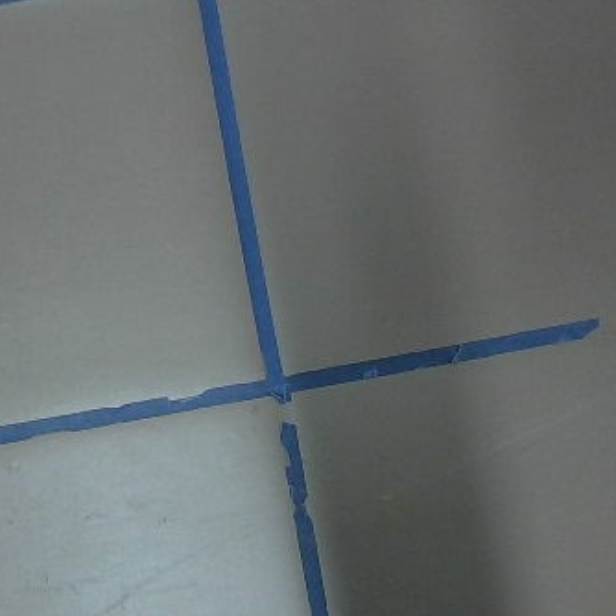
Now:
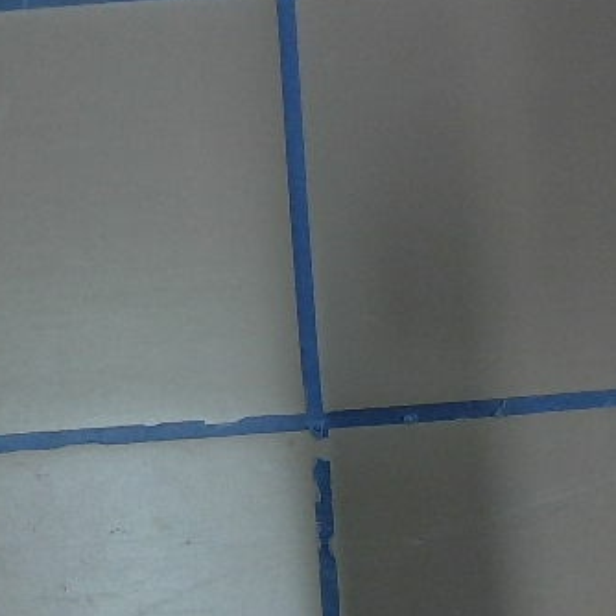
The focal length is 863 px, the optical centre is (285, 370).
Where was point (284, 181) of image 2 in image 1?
[221, 154]
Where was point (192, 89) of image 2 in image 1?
[121, 73]
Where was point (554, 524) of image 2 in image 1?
[523, 464]
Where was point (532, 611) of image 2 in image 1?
[511, 553]
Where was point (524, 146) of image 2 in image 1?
[451, 96]
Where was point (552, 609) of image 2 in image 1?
[531, 549]
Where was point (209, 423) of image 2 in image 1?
[173, 399]
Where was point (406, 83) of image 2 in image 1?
[329, 46]
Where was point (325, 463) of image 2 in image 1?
[291, 427]
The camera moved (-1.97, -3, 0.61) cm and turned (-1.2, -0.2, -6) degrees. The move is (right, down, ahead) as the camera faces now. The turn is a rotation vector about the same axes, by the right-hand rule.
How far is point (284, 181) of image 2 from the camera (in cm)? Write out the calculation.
Same point in image 1: (221, 154)
Lens distortion: small
With the camera's turn undone = (221, 154) rotated by (1.2, 0.2, 6) degrees = (248, 129)
Parallax in y = 129 - 181 = -52 px
Pixels from centre = 129 - 370 = -241 px
Depth = (focal length * move down - pixels from centre * move ahead) / parallax = (863 * (-3) - (-241) * 0.61) / (-52) = (-2589 - (-147.01)) / (-52) = -2441.99 / (-52) = 47.0 cm
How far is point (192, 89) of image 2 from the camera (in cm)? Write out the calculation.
Same point in image 1: (121, 73)
Lens distortion: small
With the camera's turn undone = (121, 73) rotated by (1.2, 0.2, 6) degrees = (156, 37)
Parallax in y = 37 - 89 = -52 px
Pixels from centre = 37 - 370 = -333 px
Depth = (focal length * move down - pixels from centre * move ahead) / parallax = (863 * (-3) - (-333) * 0.61) / (-52) = (-2589 - (-203.13)) / (-52) = -2385.87 / (-52) = 45.9 cm
